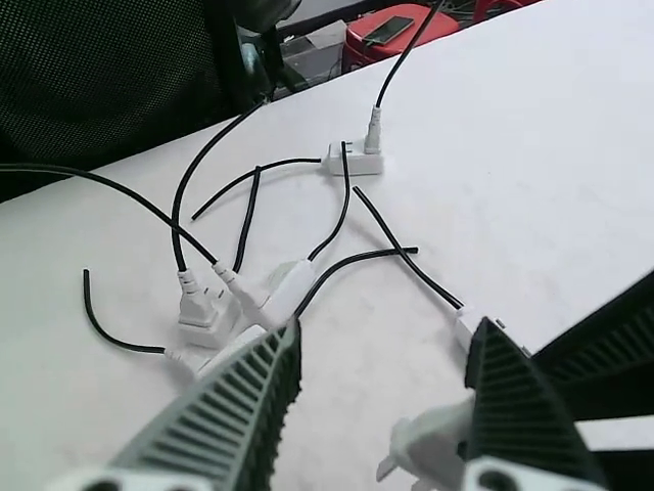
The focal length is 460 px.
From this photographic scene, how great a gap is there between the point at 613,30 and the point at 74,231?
2.111 feet

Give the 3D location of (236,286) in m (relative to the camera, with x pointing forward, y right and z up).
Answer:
(0.329, -0.065, -0.027)

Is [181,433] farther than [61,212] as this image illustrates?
No

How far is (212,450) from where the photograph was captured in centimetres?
8.6

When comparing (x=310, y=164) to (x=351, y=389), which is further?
(x=310, y=164)

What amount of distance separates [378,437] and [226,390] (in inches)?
8.06

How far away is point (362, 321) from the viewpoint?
0.33 metres

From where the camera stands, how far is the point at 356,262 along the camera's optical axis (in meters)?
0.37

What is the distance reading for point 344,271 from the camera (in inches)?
14.39

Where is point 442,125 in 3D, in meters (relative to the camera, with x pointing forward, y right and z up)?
(0.468, 0.116, 0.124)

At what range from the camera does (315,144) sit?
48.1 cm

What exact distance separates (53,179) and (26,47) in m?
0.14

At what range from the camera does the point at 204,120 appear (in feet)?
2.02

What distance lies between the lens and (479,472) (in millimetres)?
77

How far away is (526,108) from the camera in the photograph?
47.1 cm

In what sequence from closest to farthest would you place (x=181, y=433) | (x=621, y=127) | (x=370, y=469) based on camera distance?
(x=181, y=433)
(x=370, y=469)
(x=621, y=127)

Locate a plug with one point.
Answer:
[429,445]

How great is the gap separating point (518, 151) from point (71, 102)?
0.47 meters
